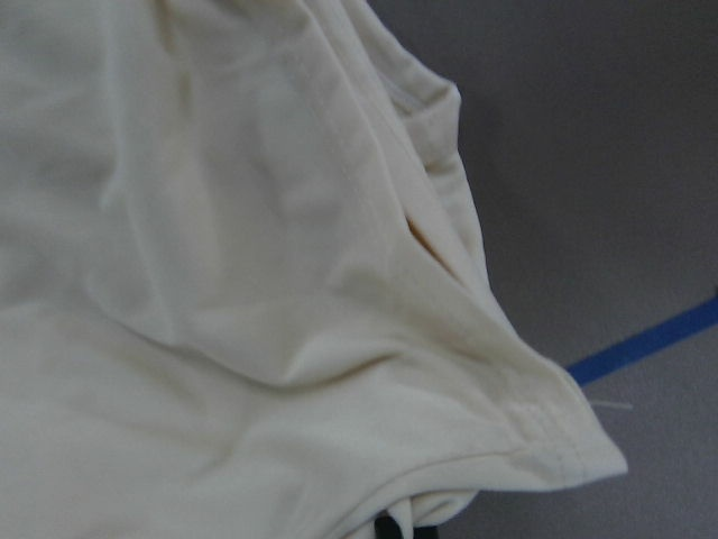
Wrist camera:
Question: in the picture how much farther away the surface at (77,331) is than the surface at (499,322)
No need to be exact.
Answer: Roughly 4 centimetres farther from the camera.

Question: Need depth of the surface at (461,294) from the camera. No need to be exact.
Answer: 17 centimetres, roughly.

Question: please estimate depth for the surface at (215,335)
No need to be exact.
Answer: The depth is 19 centimetres.

Question: what is distance of the surface at (696,58) to the camera
No need to be exact.
Answer: I'd say 19 centimetres.

Question: Distance of the surface at (543,252) from the lens? No need to be exact.
Answer: Close to 20 centimetres.

Question: Need depth of the surface at (174,491) from the camera. No need to be exact.
Answer: Depth: 20 centimetres.

